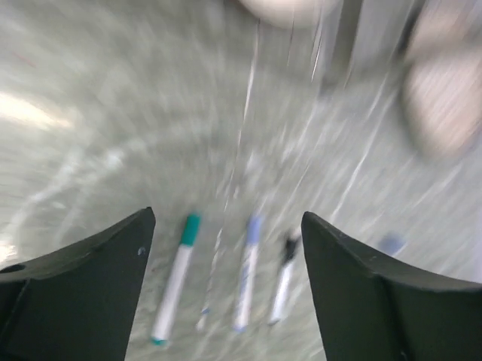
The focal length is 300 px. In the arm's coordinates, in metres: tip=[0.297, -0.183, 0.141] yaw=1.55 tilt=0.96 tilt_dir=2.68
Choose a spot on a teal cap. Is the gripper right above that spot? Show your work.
Teal cap: at (193, 222)
Where the gripper would land: (155, 195)
Gap right in the picture ≈ 0.035 m
Gap up in the picture ≈ -0.025 m
Picture right, in the arm's axes = (cos(yaw), sin(yaw)) = (cos(1.55), sin(1.55)) = (0.021, 1.000)
Picture up, in the arm's axes = (-sin(yaw), cos(yaw)) = (-1.000, 0.021)
Move = gap right · picture right + gap up · picture up = 0.035 · (0.021, 1.000) + (-0.025) · (-1.000, 0.021) = (0.026, 0.034) m
New position = tip + move = (0.297, -0.183) + (0.026, 0.034) = (0.323, -0.149) m
Length of the move = √(0.026² + 0.034²) = 0.043 m
Lined up (within 0.02 m)? 0.043 ≥ 0.02, so no
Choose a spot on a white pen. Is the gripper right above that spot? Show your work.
White pen: at (294, 238)
Where the gripper would land: (155, 195)
Gap right in the picture ≈ 0.162 m
Gap up in the picture ≈ -0.056 m
Picture right, in the arm's axes = (cos(yaw), sin(yaw)) = (cos(1.55), sin(1.55)) = (0.021, 1.000)
Picture up, in the arm's axes = (-sin(yaw), cos(yaw)) = (-1.000, 0.021)
Move = gap right · picture right + gap up · picture up = 0.162 · (0.021, 1.000) + (-0.056) · (-1.000, 0.021) = (0.059, 0.161) m
New position = tip + move = (0.297, -0.183) + (0.059, 0.161) = (0.356, -0.022) m
Length of the move = √(0.059² + 0.161²) = 0.171 m
Lined up (within 0.02 m)? 0.171 ≥ 0.02, so no
